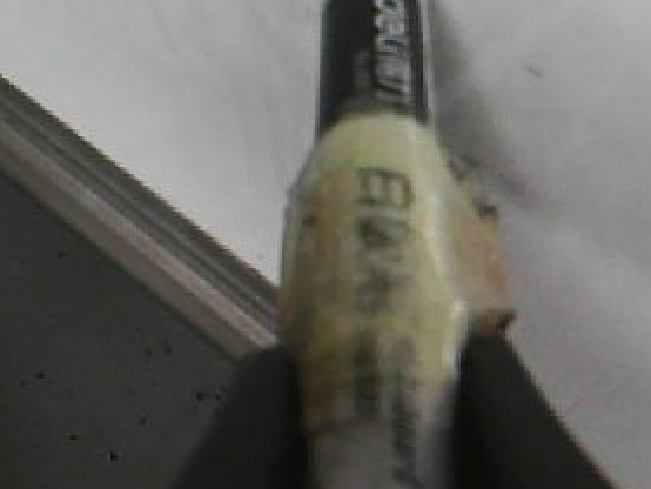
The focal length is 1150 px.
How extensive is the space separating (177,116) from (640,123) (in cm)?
9.1

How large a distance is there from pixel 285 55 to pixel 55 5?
5.5 cm

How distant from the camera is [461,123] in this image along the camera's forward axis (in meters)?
0.18

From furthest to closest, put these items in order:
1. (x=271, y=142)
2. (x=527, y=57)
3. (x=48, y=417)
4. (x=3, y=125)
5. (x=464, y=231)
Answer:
(x=48, y=417), (x=3, y=125), (x=271, y=142), (x=527, y=57), (x=464, y=231)

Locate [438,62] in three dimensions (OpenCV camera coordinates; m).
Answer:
(0.018, -0.029, 0.179)

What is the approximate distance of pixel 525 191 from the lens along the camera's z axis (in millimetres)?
180

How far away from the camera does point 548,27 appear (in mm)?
166

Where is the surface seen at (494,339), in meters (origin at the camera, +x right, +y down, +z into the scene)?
(0.017, 0.009, 0.115)

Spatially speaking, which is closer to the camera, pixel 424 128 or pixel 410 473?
pixel 410 473

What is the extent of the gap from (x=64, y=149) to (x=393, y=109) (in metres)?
0.13

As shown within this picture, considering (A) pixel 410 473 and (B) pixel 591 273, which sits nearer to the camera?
(A) pixel 410 473

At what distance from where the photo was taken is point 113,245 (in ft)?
0.78

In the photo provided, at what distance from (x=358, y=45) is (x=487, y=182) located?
5.3cm

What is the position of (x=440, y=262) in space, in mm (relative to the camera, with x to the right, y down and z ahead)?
(12, 2, 115)

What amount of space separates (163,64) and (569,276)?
0.09 m

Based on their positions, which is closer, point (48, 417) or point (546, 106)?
point (546, 106)

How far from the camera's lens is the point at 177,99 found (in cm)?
21.5

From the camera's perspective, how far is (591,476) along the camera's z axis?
0.292 feet

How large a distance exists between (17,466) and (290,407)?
3.449ft

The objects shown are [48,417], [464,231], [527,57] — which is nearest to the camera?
[464,231]

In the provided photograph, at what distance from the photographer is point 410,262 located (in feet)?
0.37

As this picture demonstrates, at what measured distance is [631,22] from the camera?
6.24 inches

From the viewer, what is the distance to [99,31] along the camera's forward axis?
219 millimetres
